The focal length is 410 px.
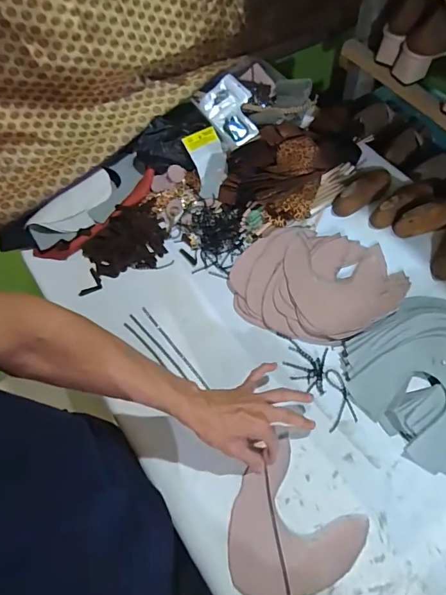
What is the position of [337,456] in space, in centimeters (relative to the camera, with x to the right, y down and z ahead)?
(16.4, 21.6, 62.5)

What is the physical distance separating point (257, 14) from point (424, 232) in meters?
0.566

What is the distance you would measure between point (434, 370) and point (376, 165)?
0.414 m

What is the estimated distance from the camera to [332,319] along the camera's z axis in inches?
26.74

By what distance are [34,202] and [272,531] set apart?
2.187ft

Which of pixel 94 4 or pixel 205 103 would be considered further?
pixel 205 103

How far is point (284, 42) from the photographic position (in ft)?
3.063

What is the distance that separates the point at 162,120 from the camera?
2.614 feet

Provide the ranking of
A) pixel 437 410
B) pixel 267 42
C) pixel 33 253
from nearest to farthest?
pixel 437 410 < pixel 33 253 < pixel 267 42

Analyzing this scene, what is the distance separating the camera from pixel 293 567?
1.901ft

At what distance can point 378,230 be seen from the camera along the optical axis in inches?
29.94

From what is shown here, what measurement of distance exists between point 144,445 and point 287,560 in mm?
237

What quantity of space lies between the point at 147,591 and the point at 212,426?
0.168 m

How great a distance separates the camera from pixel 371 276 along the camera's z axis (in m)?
0.711

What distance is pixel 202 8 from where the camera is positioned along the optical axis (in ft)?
2.485

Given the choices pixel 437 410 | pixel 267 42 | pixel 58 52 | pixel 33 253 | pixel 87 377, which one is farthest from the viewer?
pixel 267 42

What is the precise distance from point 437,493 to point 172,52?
87.5cm

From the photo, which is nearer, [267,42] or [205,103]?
[205,103]

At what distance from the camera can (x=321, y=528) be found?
59.3 centimetres

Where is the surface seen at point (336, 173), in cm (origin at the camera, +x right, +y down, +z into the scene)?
(22.0, -24.6, 77.2)

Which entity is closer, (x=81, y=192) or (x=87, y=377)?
(x=87, y=377)

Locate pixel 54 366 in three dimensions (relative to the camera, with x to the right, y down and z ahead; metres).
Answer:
(-0.159, 0.059, 0.405)

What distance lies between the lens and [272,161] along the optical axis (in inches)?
29.97
